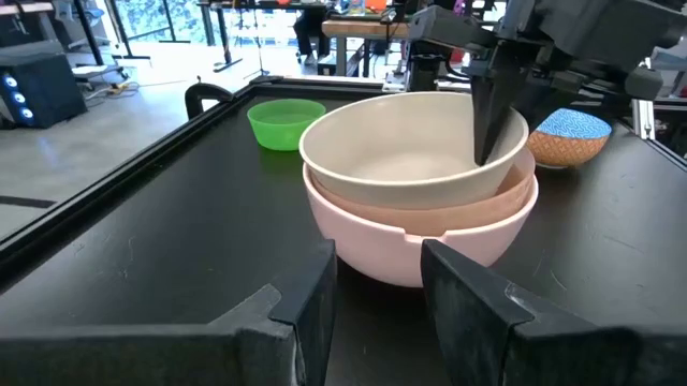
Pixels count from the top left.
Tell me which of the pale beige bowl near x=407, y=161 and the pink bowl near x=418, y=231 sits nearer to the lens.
the pink bowl
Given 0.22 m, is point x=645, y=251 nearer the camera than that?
no
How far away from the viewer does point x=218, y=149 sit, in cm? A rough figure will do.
approximately 52 cm
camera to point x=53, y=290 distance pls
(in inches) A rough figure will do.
approximately 11 in
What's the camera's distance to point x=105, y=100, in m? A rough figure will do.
approximately 3.37 m
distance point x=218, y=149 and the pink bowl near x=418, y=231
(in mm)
approximately 396 mm
